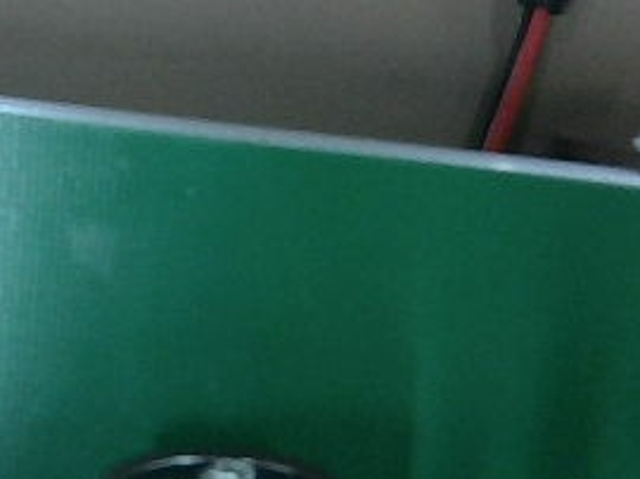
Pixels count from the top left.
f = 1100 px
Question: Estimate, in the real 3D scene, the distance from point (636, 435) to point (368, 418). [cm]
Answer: 3.4 centimeters.

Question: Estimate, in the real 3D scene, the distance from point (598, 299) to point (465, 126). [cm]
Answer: 6.8 centimeters.

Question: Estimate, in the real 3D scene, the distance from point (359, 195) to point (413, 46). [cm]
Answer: 7.0 centimeters.

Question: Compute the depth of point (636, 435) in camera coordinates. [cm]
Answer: 14.6 centimeters.

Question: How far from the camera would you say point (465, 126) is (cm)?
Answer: 20.5 centimeters.

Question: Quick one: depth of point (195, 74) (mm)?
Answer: 203 millimeters.

